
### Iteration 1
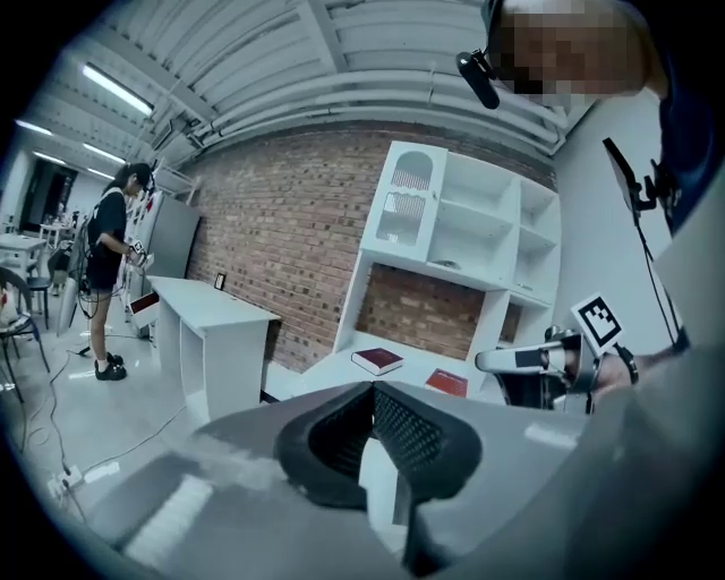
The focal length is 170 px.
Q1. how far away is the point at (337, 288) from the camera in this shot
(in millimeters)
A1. 1083 millimeters


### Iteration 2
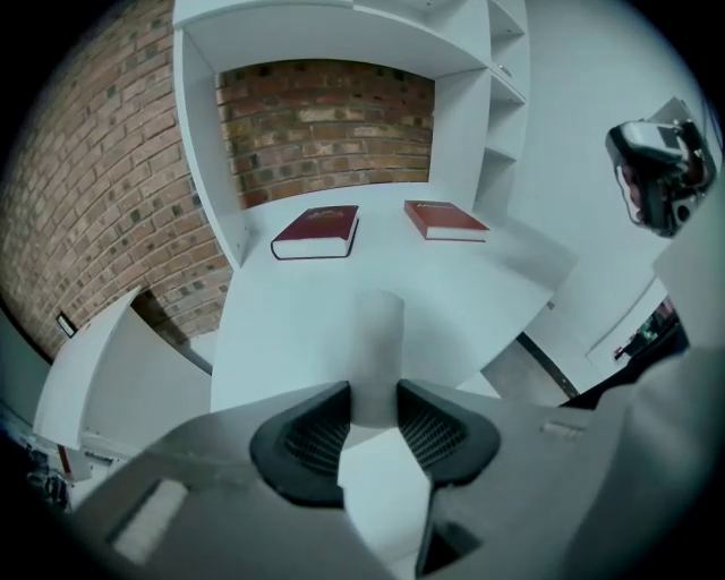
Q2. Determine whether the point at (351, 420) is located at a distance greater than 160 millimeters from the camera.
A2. no

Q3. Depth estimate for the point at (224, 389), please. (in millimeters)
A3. 130 millimeters

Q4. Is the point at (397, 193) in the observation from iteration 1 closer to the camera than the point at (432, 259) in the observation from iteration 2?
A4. no

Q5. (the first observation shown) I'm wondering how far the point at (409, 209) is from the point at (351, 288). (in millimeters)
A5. 446 millimeters

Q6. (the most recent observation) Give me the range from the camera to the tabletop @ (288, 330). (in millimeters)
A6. 192 millimeters

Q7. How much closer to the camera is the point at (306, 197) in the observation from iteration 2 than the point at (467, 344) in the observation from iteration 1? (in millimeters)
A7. 378 millimeters

